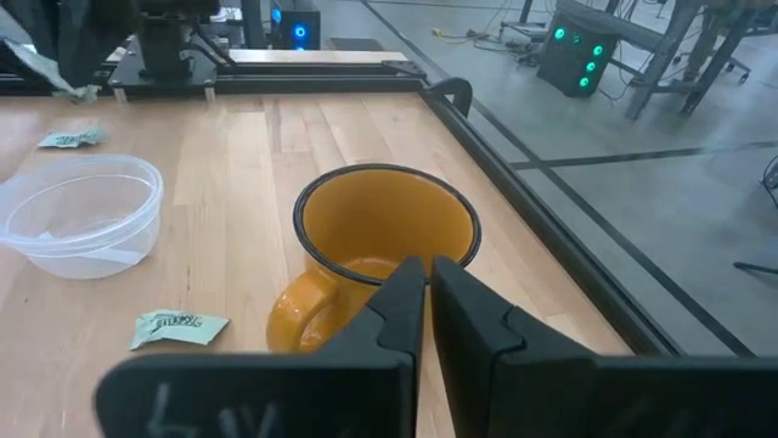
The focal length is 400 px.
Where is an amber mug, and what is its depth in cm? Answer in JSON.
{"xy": [379, 213], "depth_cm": 28.8}
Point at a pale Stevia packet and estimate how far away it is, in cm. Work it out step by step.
Location: (161, 324)
Edge pixels: (135, 330), (225, 324)
Apparent span = √((225 − 135)² + (330 − 324)²) = 90 px
Physical span ≈ 5.7 cm
Depth = focal length × physical span / apparent span = 400 × 5.7 / 90 = 25.3 cm
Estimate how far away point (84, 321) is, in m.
0.264
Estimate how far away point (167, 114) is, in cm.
49.3
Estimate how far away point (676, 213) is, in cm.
204.7
